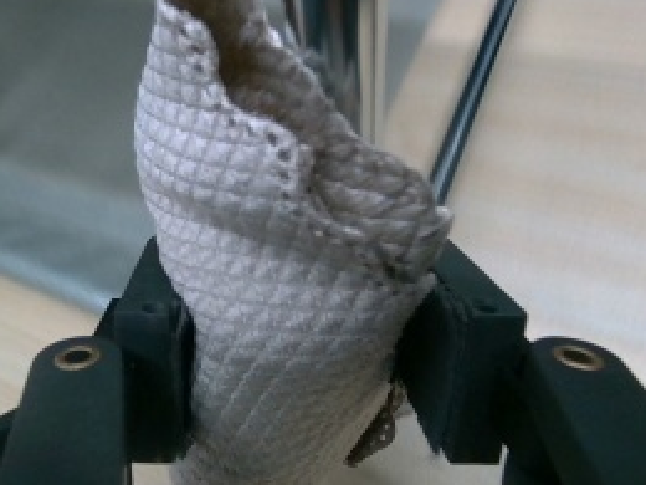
- viewer distance to the bunched quilted cloth seen at (279, 269): 2.8 inches.
- the point at (108, 299) depth estimate: 7.0 inches.
- the point at (468, 6) farther than the point at (264, 399) by: 7.4 inches.
- nearest pick (the point at (252, 481), the point at (612, 80)): The point at (252, 481).
- the point at (609, 41) distance from viewpoint: 9.5 inches.
